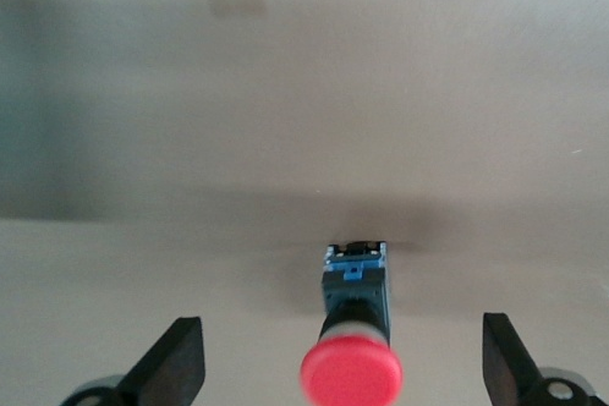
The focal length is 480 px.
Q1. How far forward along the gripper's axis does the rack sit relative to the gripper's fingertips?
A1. can't see any rack

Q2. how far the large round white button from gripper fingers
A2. not visible

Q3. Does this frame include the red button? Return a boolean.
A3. true

